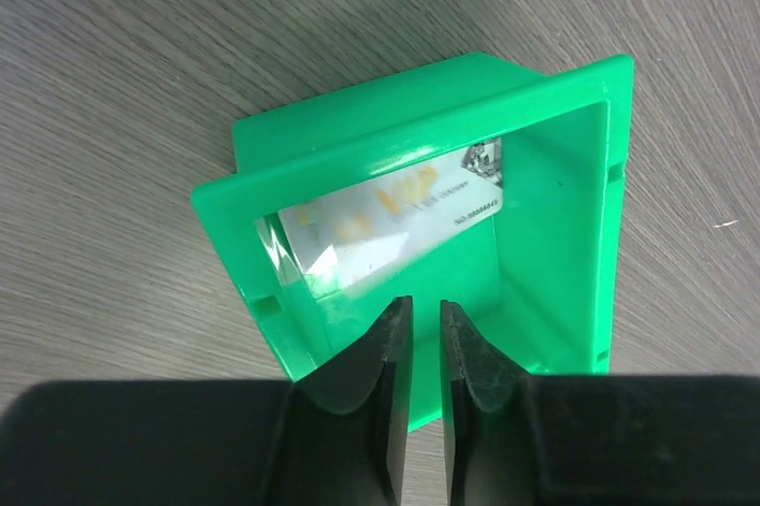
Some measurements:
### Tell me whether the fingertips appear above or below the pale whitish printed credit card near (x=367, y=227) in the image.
below

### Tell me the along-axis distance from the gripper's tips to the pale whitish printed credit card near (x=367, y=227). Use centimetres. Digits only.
4.5

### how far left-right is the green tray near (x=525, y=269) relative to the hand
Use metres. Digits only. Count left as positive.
-0.048

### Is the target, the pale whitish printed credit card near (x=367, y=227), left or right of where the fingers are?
left

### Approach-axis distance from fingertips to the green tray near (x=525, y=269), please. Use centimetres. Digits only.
5.4

